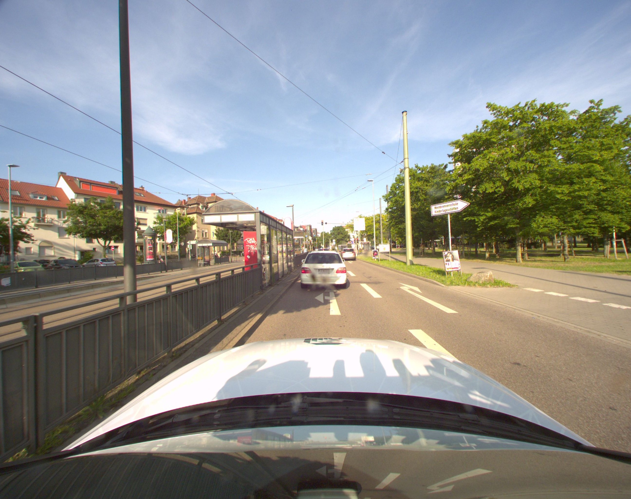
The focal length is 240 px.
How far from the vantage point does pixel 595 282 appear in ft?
25.3

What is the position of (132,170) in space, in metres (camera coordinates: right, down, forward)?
(-2.14, -0.87, 2.70)

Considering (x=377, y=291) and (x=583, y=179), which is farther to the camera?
(x=583, y=179)

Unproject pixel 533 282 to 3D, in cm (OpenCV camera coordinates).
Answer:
(772, 121, 853)

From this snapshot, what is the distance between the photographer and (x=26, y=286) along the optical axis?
11.0m

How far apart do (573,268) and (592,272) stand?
53.1 inches

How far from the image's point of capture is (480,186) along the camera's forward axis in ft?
48.0

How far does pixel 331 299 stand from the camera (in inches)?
298

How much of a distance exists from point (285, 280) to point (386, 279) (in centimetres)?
485

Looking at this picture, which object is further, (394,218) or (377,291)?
(394,218)

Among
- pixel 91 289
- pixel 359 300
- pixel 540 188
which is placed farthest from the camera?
pixel 540 188

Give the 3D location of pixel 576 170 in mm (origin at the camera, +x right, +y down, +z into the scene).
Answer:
(13049, -3889, 12024)

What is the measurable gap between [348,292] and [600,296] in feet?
21.5

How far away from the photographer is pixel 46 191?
134ft

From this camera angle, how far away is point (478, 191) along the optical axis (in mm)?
15141

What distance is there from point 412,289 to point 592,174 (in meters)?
14.0

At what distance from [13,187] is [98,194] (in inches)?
387

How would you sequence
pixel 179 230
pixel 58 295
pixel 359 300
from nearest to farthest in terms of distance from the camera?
pixel 359 300 < pixel 58 295 < pixel 179 230

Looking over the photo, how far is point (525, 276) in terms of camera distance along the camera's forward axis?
9490mm

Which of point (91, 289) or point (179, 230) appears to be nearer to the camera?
point (91, 289)

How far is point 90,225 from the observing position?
1348 inches

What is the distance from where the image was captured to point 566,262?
1384 centimetres

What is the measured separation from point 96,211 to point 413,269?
154ft
